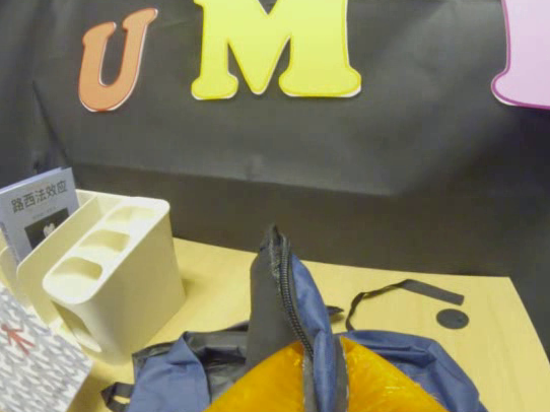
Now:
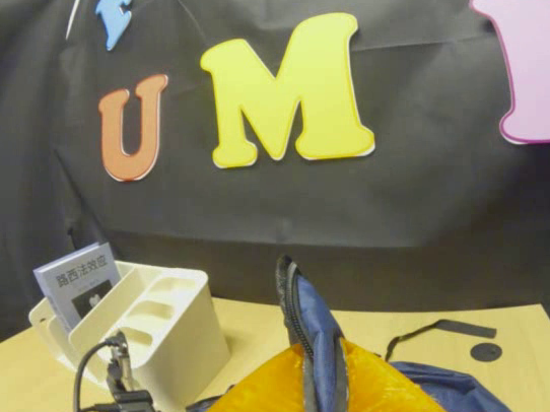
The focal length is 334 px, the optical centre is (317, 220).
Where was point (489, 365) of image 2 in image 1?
[455, 333]
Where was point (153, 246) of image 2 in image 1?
[118, 177]
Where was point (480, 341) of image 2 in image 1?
[447, 306]
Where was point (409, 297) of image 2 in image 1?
[377, 251]
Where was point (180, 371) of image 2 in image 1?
[128, 311]
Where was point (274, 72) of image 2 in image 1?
[267, 9]
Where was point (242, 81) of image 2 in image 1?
[233, 16]
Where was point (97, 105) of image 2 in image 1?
[82, 37]
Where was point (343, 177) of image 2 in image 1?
[324, 117]
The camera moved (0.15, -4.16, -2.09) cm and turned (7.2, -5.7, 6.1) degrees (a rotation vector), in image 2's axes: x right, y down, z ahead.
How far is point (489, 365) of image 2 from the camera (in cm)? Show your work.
In image 1: (455, 333)
Lens distortion: too large to triangulate
Depth ≈ 42.6 cm
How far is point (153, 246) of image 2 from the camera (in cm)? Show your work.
In image 1: (118, 177)
Lens distortion: too large to triangulate
Depth ≈ 81.6 cm
